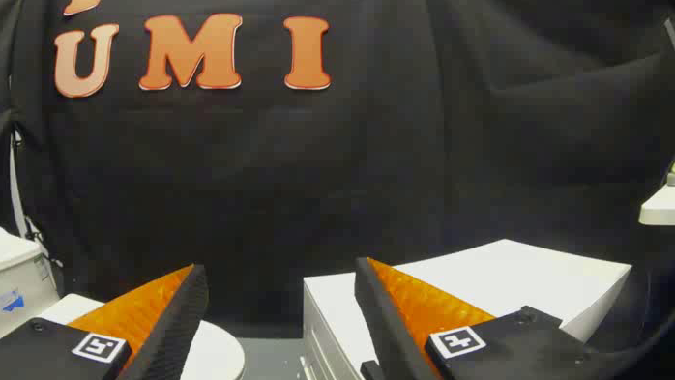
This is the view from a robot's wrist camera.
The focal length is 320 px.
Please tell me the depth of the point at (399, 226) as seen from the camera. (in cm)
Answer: 130.6 cm
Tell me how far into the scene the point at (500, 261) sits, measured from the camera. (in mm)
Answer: 604 mm
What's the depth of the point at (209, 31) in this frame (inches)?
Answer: 38.3 in
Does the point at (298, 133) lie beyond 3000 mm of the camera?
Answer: no
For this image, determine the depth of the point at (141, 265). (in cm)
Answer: 115.1 cm
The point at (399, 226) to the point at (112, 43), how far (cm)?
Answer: 147.4 cm
